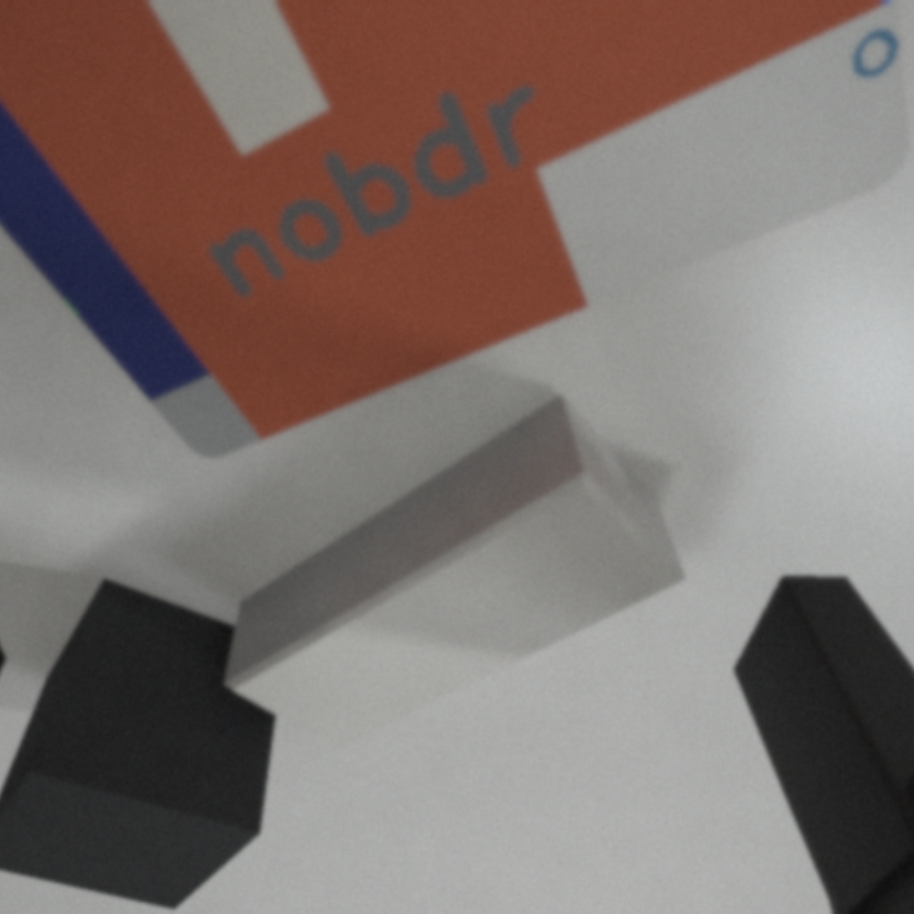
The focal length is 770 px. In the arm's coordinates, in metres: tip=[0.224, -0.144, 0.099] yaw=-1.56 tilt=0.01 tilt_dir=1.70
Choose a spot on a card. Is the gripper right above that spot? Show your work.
Card: pixel (385, 168)
Where the gripper would land: (375, 540)
Error right in the image ≈ 0.000 m
Error up in the image ≈ 0.054 m
Image right, in the arm's axes = (cos(yaw), sin(yaw)) = (cos(-1.56), sin(-1.56)) = (0.011, -1.000)
Image up, in the arm's axes = (-sin(yaw), cos(yaw)) = (1.000, 0.011)
Move = error right × image right + error up × image up = 0.000 × (0.011, -1.000) + 0.054 × (1.000, 0.011) = (0.054, 0.001) m
Target = tip + move = (0.224, -0.144) + (0.054, 0.001) = (0.278, -0.143) m
Length of the move = √(0.054² + 0.001²) = 0.054 m
Lined up (within 0.02 m)? 0.054 ≥ 0.02, so no
